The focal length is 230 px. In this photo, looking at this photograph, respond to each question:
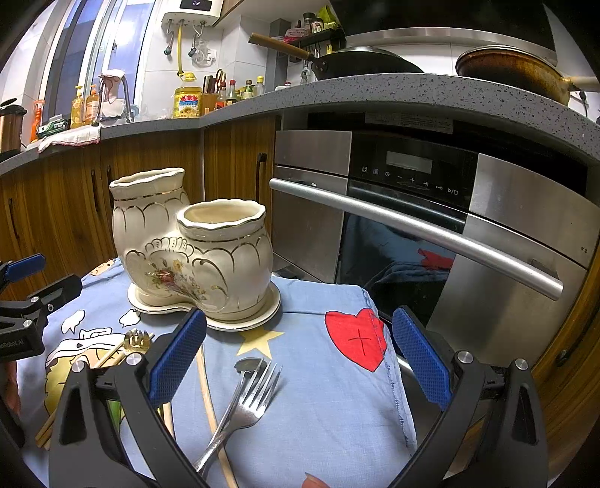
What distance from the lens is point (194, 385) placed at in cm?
15.6

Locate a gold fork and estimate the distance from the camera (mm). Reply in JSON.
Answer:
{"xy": [137, 339], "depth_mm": 183}

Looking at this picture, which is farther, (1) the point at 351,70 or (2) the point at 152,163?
(2) the point at 152,163

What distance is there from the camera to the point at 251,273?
191 mm

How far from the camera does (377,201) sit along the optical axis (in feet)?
1.08

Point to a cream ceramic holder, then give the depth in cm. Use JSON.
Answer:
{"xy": [187, 247], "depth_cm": 17.6}

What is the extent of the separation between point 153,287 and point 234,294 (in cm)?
9.2

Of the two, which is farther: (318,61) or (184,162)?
(184,162)

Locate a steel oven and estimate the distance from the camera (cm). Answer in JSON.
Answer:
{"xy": [431, 225], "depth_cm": 23.4}

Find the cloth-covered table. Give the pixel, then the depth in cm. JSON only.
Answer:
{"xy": [337, 398], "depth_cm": 15.8}

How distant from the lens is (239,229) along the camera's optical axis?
0.17 meters

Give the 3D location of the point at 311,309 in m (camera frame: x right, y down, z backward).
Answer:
(0.016, 0.072, -0.260)

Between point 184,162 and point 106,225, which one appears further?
point 184,162

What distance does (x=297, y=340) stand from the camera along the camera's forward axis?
21.6 centimetres

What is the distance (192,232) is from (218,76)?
51.01 inches

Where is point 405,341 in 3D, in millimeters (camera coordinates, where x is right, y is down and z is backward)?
(51, 45, -94)

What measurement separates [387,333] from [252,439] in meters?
0.18

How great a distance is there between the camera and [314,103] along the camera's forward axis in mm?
325

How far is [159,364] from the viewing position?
6.4 cm

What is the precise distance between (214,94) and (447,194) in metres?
1.25

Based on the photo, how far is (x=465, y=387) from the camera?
0.05m

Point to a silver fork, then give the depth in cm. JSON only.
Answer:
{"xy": [244, 405], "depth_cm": 14.6}
